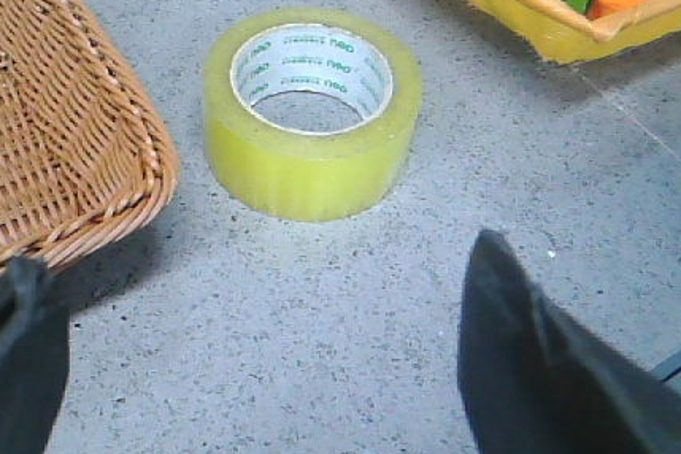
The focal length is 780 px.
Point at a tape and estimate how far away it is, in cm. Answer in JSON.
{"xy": [286, 172], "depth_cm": 36.2}
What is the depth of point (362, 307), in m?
0.356
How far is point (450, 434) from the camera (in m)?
0.318
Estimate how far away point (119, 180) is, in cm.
34.1
